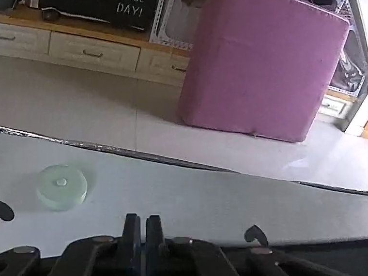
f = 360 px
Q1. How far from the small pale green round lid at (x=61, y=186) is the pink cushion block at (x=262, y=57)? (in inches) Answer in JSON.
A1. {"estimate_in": 59.0}

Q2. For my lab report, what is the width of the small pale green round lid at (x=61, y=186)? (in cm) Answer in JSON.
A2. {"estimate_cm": 5.1}

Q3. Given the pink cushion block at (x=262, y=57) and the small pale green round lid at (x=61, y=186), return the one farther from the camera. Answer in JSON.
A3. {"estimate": "pink cushion block"}

